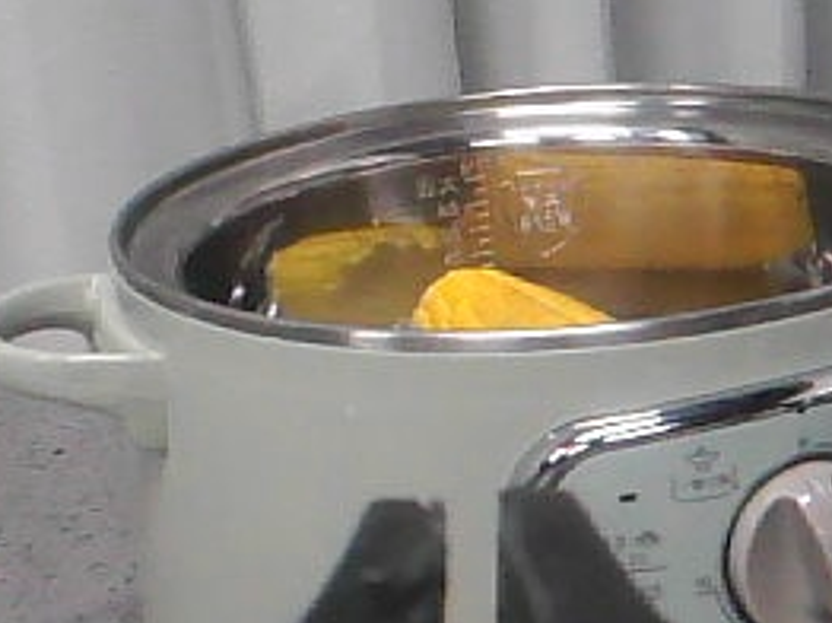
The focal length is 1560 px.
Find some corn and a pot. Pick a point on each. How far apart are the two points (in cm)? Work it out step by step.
Corn: pixel (474, 297), depth: about 50.3 cm
Pot: pixel (776, 392), depth: about 32.8 cm
Offset across the image: about 6.3 cm
Depth offset = 50.3 - 32.8 = 17.5 cm
Distance = sqrt(offset across the image^2 + depth offset^2) = sqrt(6.3^2 + 17.5^2) = 18.6 cm
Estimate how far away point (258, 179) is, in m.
0.492
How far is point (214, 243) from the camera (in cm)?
46.5
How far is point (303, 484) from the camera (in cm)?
35.0
